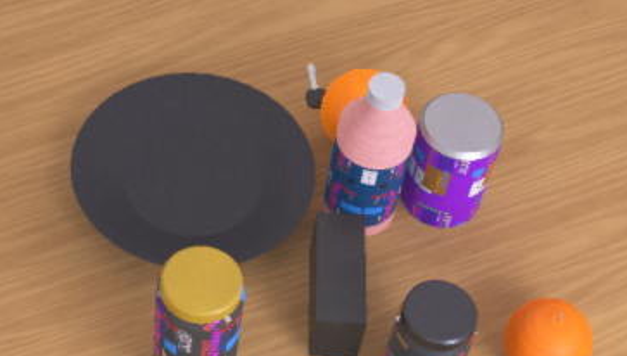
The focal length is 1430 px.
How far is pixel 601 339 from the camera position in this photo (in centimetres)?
124.7

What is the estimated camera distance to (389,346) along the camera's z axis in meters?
1.142

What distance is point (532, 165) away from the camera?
135.4 cm

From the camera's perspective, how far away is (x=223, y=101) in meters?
1.340

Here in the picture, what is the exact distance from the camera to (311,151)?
1.306 meters

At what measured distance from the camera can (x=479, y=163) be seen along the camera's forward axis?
1.221 metres

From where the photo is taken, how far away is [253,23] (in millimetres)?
1421

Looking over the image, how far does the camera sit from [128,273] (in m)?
1.231

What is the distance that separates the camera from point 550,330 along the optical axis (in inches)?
45.99
